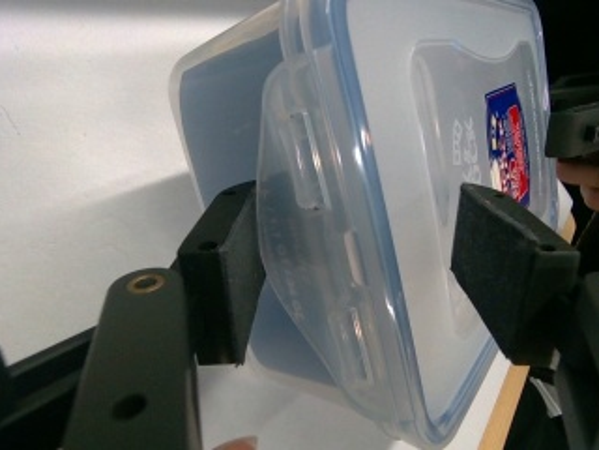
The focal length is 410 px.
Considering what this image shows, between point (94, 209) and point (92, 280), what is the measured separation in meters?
0.025

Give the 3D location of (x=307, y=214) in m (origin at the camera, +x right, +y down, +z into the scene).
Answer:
(0.002, -0.002, 0.098)

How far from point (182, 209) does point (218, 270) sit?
0.093 m

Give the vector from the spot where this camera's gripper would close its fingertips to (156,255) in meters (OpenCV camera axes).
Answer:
(-0.065, 0.016, 0.044)

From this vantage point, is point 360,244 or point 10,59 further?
point 10,59

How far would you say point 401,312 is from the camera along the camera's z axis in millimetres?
96

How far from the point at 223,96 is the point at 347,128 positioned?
0.144ft

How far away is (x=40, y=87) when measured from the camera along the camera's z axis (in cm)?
15.1

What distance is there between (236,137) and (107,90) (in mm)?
82

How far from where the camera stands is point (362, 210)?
3.54 inches

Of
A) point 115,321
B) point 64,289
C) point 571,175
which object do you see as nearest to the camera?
point 115,321

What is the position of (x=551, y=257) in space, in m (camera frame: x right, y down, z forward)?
(0.045, 0.006, 0.069)

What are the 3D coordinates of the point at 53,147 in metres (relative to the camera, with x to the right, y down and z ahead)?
(-0.083, -0.026, 0.145)

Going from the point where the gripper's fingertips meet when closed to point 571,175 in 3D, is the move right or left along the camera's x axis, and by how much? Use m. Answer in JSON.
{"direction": "right", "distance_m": 0.174}

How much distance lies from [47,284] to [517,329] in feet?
0.421

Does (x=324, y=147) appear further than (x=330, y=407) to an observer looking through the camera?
No

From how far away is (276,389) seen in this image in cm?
14.8

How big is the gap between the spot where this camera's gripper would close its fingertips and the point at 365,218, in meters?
0.017

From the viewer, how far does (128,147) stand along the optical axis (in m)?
0.162

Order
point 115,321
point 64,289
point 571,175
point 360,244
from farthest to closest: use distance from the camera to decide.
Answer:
point 571,175 > point 64,289 > point 360,244 > point 115,321

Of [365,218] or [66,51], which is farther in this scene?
[66,51]

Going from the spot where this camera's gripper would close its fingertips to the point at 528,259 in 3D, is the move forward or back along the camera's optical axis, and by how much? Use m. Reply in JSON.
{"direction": "back", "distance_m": 0.036}

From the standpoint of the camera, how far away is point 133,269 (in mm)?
144

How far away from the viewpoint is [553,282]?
0.232 ft

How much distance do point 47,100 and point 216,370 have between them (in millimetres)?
112

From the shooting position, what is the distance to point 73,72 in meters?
0.162

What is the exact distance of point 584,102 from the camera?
247 millimetres
